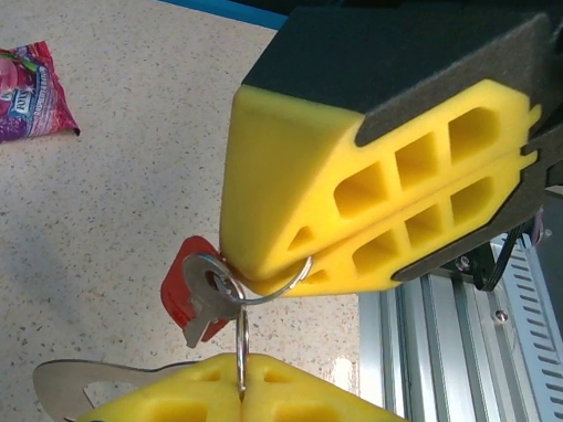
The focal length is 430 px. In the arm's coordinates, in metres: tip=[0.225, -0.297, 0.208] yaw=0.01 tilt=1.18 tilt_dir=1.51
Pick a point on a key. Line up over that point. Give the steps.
Key: at (184, 294)
Going straight down, the gripper lands: below the picture
Gap right in the picture ≈ -0.015 m
Gap up in the picture ≈ 0.021 m
Picture right, in the arm's axes = (cos(yaw), sin(yaw)) = (cos(0.01), sin(0.01)) = (1.000, 0.010)
Picture up, in the arm's axes = (-sin(yaw), cos(yaw)) = (-0.010, 1.000)
Move = gap right × picture right + gap up × picture up = -0.015 × (1.000, 0.010) + 0.021 × (-0.010, 1.000) = (-0.015, 0.021) m
Goal = tip + move = (0.225, -0.297) + (-0.015, 0.021) = (0.210, -0.276) m
Distance to move = √((-0.015)² + 0.021²) = 0.026 m
Lined up before moving (within 0.02 m)? 0.026 ≥ 0.02, so no
